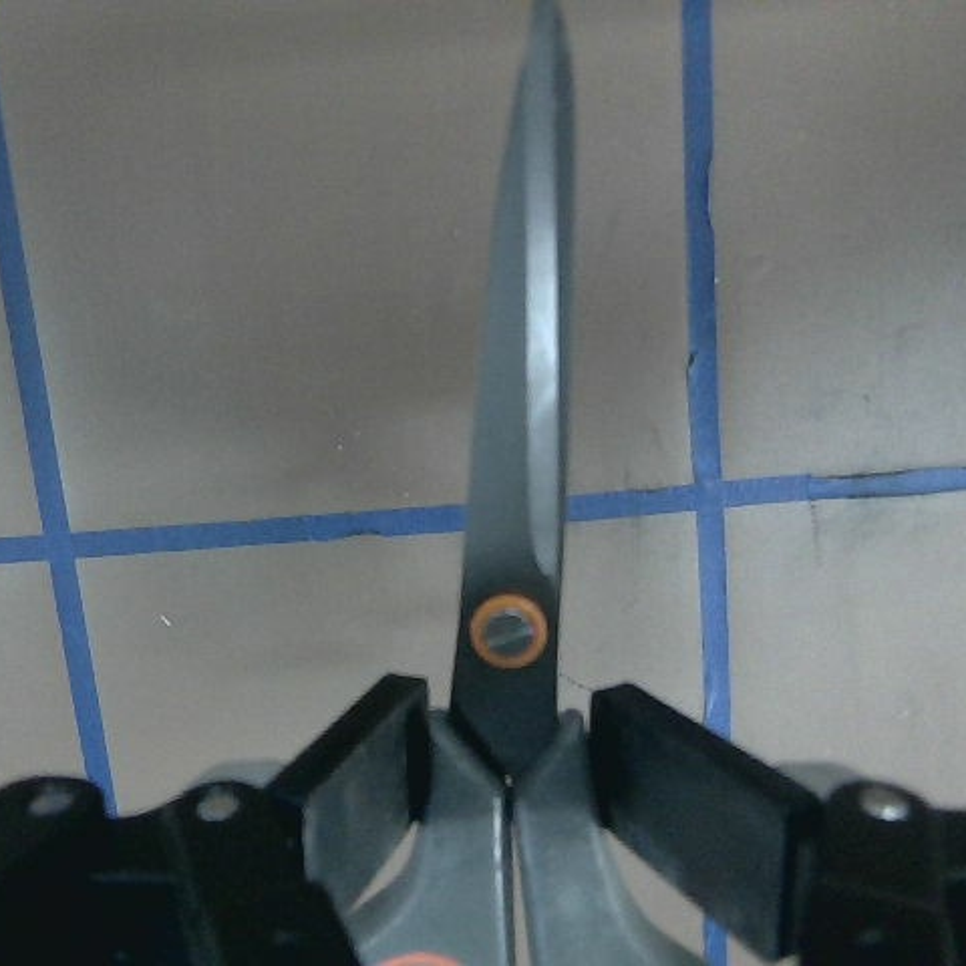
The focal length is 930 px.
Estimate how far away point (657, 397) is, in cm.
32.5
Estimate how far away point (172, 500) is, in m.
0.330
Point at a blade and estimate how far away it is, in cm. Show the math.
Pixel: (508, 649)
Edges: (501, 771), (527, 49)
Span in pixels = sqrt((527 - 501)**2 + (771 - 49)**2) = 722 px
Actual span ~ 10.9 cm
Depth = focal length * actual span / span in pixels = 930 * 10.9 / 722 = 14.0 cm
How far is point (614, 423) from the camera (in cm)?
32.5
